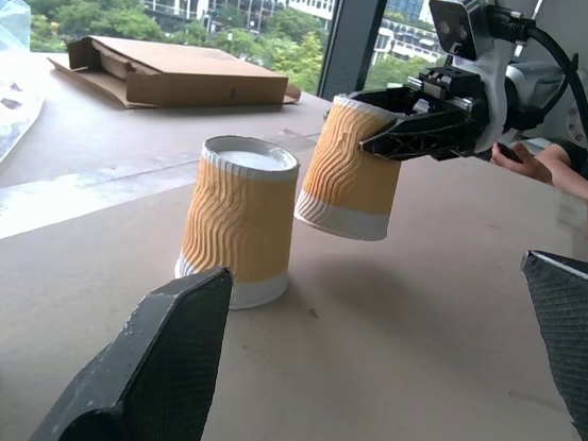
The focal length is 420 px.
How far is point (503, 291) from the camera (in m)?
0.339
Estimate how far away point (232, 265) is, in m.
0.232
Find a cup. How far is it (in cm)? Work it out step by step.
Location: (239, 221)
Edge pixels: (189, 211), (290, 234)
Apparent size = sqrt((290 - 189)**2 + (234 - 211)**2) = 104 px
Physical size ~ 5.9 cm
Depth = focal length * physical size / apparent size = 420 * 5.9 / 104 = 23.8 cm
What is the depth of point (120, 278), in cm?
23.7
